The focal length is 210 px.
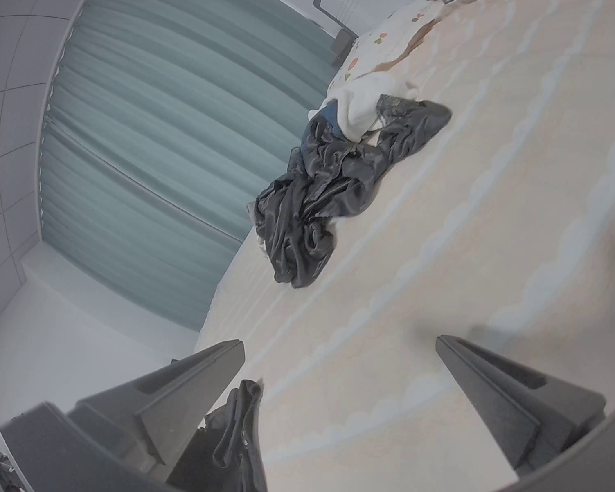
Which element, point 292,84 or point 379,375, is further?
point 292,84

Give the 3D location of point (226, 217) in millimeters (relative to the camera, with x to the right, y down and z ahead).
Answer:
(-683, -230, 1728)

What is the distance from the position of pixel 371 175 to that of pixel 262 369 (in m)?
0.314

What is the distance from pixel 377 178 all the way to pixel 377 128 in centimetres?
11.0

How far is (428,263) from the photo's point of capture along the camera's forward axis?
13.7 centimetres

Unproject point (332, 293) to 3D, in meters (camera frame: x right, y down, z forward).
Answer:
(0.027, 0.053, 0.230)

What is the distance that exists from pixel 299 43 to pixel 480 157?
1592 millimetres

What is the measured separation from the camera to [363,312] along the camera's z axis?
17.6cm

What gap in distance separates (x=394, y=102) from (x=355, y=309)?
282 millimetres

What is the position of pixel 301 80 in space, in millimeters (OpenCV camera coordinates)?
(-70, -1116, 1209)

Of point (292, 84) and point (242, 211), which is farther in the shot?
point (242, 211)

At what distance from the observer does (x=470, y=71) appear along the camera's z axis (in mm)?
162

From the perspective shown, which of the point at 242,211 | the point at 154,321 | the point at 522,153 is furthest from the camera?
the point at 154,321

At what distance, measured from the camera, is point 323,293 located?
0.819ft

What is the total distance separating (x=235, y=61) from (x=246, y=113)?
36.5cm

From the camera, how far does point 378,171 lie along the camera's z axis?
0.789 feet

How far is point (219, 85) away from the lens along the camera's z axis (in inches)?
46.14

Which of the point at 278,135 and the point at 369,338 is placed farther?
the point at 278,135

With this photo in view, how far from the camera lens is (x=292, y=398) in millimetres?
202

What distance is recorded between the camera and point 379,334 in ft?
0.486

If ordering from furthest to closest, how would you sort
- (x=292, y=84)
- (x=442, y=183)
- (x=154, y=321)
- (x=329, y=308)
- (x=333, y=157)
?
(x=154, y=321)
(x=292, y=84)
(x=333, y=157)
(x=329, y=308)
(x=442, y=183)

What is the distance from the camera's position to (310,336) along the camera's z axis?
230 millimetres

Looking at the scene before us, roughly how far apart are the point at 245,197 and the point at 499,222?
5.579ft
